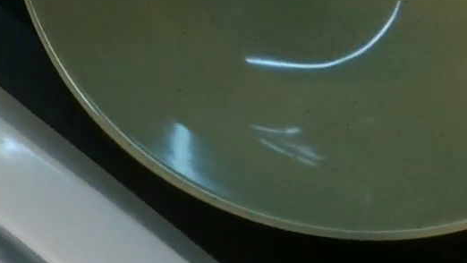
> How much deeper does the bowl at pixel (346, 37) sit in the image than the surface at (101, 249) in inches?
6.3
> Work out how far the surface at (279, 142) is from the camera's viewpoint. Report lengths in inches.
11.7
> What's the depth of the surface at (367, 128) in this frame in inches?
12.2
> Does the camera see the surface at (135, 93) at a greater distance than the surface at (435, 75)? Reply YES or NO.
NO.
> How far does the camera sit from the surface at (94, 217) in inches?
7.1
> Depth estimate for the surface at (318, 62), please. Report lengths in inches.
13.1
